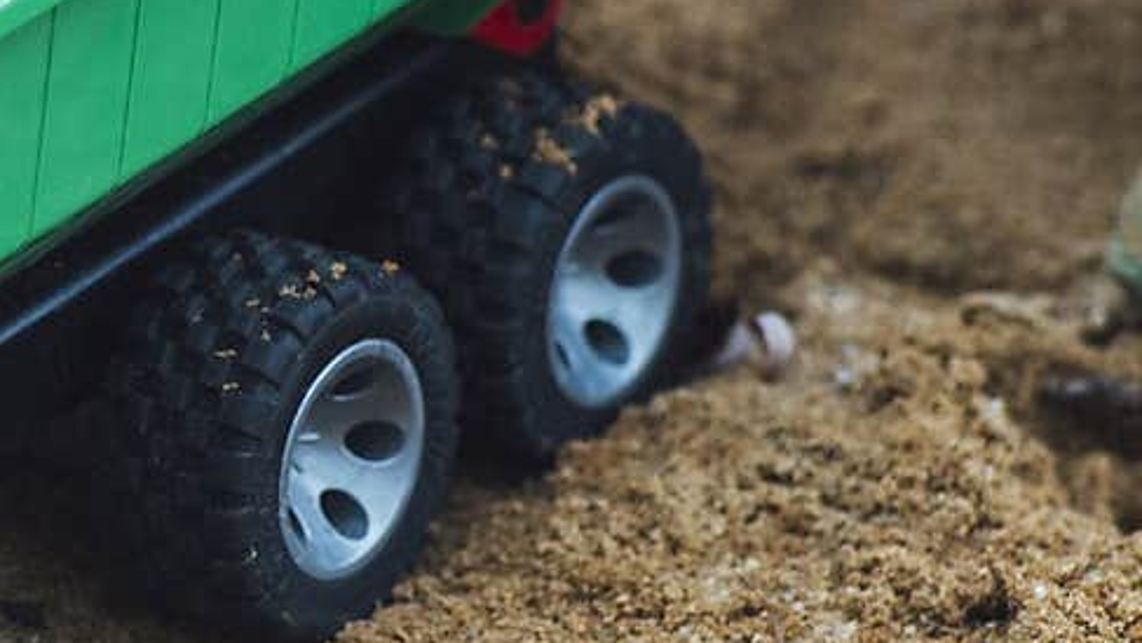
Tell me the distance from the camera to the green toy trailer near <3, 193>. Use centimeters. Number only.
79.5
Of point <934, 45> and the black rubber tire near <521, 231>, is the latter farther from the camera? Write 1 for yes and 0 for no.
0
Point <807, 533> is how far from the camera in centimeters? Number only.
90.8
